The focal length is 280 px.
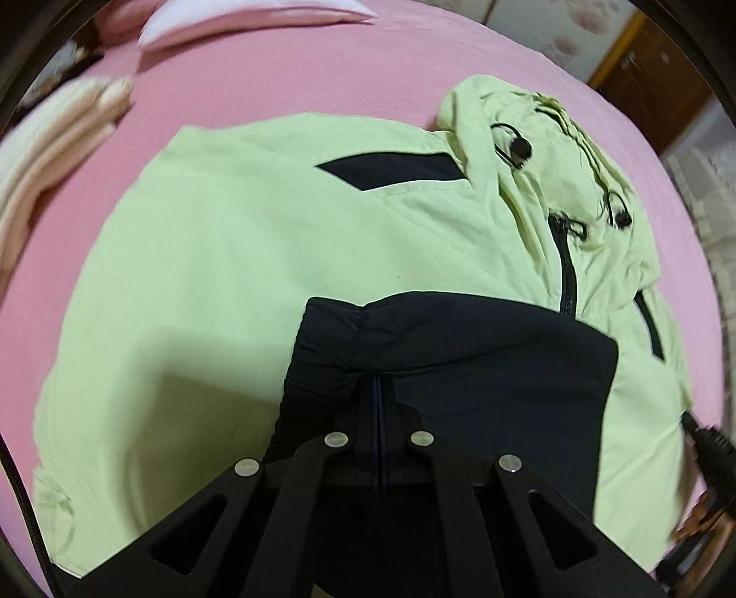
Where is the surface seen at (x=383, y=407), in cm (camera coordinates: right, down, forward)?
(0.5, 3.2, 9.2)

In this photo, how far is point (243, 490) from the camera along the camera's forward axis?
0.057 metres

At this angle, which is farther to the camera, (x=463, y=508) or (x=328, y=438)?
(x=328, y=438)

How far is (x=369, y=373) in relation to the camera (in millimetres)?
109

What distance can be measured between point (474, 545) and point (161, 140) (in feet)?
0.718

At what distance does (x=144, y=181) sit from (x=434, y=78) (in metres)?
0.231

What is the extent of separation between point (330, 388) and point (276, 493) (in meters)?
0.048

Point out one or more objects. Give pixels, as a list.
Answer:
- folded cream towel (50, 142)
- pink bed (321, 69)
- gathered cuff (460, 359)

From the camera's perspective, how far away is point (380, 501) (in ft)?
0.205

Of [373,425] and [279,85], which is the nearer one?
[373,425]

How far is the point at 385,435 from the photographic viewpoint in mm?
80

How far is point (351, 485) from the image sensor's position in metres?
0.063

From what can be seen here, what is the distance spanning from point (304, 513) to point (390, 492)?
0.024 m

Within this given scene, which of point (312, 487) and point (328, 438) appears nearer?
point (312, 487)

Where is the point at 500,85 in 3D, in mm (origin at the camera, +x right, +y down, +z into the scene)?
(137, -239, 201)

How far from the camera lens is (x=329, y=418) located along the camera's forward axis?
0.103m

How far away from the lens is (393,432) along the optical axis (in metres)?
0.080

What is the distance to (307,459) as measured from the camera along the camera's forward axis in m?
0.069
